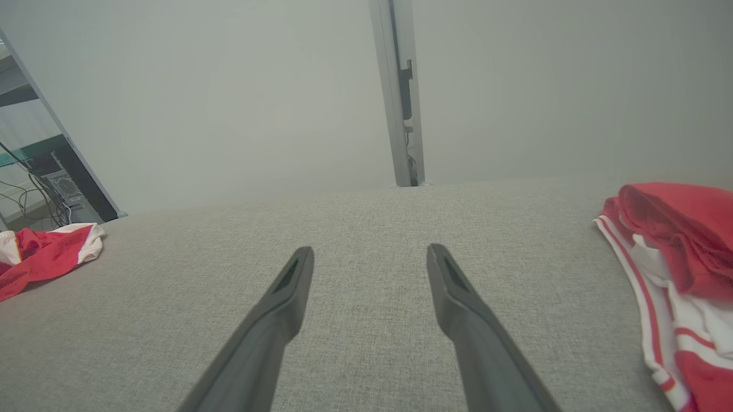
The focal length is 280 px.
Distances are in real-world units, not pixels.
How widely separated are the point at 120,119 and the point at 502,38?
970 millimetres

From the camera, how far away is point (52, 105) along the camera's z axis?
2.615 feet

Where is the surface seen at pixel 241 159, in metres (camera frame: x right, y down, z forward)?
(-0.328, -0.126, 0.751)

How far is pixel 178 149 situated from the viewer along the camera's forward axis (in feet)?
2.557

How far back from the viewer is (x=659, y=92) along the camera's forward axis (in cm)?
48.2

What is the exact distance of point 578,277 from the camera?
0.191m

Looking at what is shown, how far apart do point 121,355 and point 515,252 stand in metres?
0.311

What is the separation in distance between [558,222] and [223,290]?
30.2 centimetres

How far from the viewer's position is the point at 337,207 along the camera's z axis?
36.4 centimetres

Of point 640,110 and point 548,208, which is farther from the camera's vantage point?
point 640,110

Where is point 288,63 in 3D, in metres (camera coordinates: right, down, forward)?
(-0.164, -0.306, 0.600)

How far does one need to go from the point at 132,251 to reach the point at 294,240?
23.7 centimetres

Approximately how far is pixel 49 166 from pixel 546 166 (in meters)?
1.742

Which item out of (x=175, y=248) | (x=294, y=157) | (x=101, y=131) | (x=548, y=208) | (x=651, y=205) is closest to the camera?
(x=651, y=205)

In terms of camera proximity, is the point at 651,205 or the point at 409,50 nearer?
the point at 651,205

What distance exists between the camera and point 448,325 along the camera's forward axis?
85mm

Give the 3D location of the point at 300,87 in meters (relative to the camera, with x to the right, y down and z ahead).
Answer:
(-0.142, -0.262, 0.620)

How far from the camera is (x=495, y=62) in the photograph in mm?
524

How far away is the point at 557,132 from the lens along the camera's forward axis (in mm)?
559

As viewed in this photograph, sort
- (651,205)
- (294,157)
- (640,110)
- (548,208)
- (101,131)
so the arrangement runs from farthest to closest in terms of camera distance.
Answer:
(101,131), (294,157), (640,110), (548,208), (651,205)

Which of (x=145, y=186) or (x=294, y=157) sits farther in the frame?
(x=145, y=186)

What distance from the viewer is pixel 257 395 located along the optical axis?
0.059 m

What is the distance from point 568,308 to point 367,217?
0.197 meters
